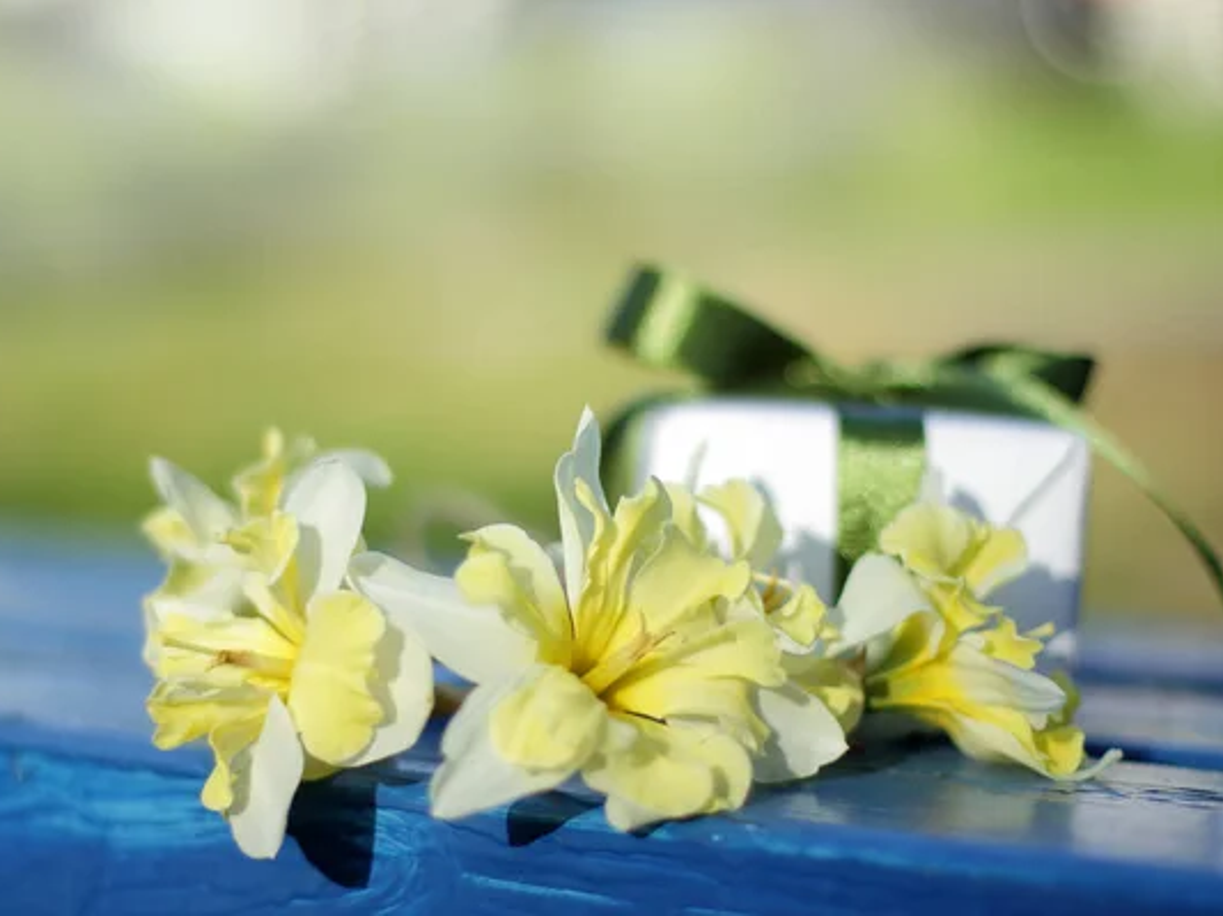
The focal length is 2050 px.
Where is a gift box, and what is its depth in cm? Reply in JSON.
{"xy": [873, 441], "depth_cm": 40.4}
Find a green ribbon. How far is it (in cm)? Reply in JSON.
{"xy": [870, 441], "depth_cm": 40.4}
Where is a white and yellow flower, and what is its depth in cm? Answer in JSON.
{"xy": [604, 660], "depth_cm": 33.5}
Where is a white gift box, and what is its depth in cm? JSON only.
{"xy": [955, 453], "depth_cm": 40.3}
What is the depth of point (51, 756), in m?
0.38
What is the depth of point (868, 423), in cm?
40.6
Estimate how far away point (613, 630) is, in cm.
33.6
